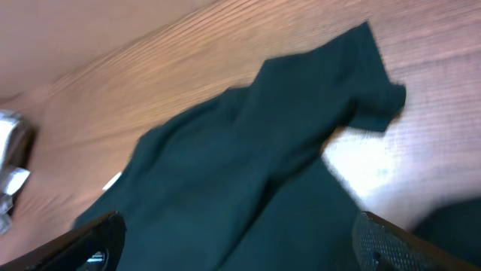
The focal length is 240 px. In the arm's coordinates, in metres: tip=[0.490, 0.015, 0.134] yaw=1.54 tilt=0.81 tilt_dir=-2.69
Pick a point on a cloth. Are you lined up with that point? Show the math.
Cloth: at (229, 198)
Going straight down, the gripper lands at: (309, 212)
Error right in the image: about -0.082 m
Error up in the image: about 0.012 m
Image right, in the arm's axes = (cos(yaw), sin(yaw)) = (cos(1.54), sin(1.54)) = (0.031, 1.000)
Image up, in the arm's axes = (-sin(yaw), cos(yaw)) = (-1.000, 0.031)
Move = error right * image right + error up * image up = -0.082 * (0.031, 1.000) + 0.012 * (-1.000, 0.031) = (-0.015, -0.082) m
Target = tip + move = (0.490, 0.015) + (-0.015, -0.082) = (0.475, -0.067) m
Length of the move = sqrt((-0.015)^2 + (-0.082)^2) = 0.083 m
Lined up (within 0.02 m)? 0.083 >= 0.02, so no
